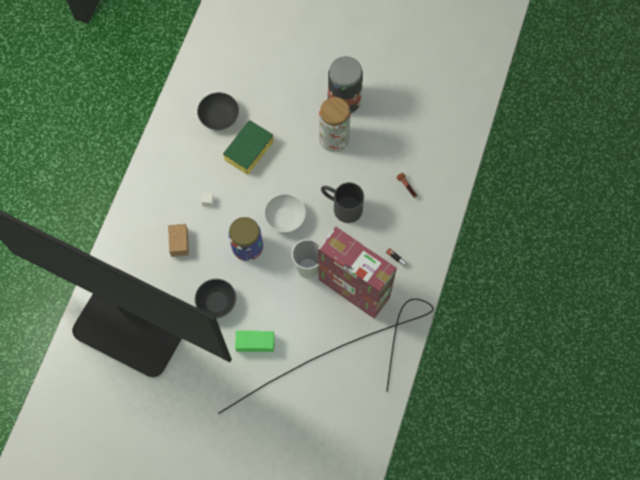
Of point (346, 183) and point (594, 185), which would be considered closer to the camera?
point (346, 183)

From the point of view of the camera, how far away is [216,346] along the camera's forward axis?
1.784 metres

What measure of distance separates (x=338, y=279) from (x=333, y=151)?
346 mm

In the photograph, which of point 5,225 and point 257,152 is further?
point 257,152

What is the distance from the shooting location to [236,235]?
2008mm

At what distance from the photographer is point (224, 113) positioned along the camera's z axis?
2.216 metres

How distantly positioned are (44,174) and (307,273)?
1342 millimetres

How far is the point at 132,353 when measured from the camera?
6.612 feet

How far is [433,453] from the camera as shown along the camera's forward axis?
8.969ft

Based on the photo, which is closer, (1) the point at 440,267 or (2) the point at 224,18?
(1) the point at 440,267

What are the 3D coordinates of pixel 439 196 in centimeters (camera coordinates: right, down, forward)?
(26.7, -9.7, 214.7)

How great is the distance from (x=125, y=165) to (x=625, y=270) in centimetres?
158.5

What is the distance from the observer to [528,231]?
2966mm

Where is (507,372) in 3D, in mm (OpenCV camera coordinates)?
(549, 388, 2814)

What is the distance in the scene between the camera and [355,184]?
2.072 m

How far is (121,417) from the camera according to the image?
1.979 m

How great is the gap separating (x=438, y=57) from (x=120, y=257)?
873mm
